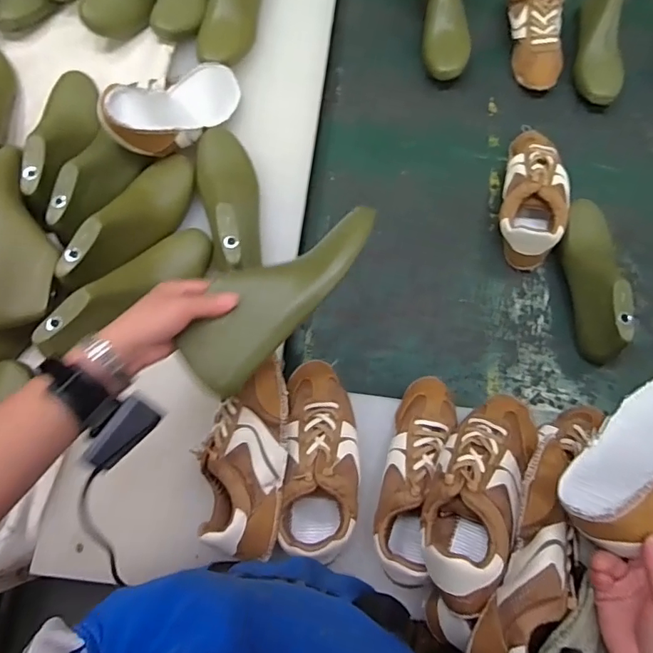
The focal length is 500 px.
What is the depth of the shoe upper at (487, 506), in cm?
51.7
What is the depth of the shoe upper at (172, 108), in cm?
69.5
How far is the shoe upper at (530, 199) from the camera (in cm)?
74.1
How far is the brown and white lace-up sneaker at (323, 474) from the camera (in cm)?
57.9
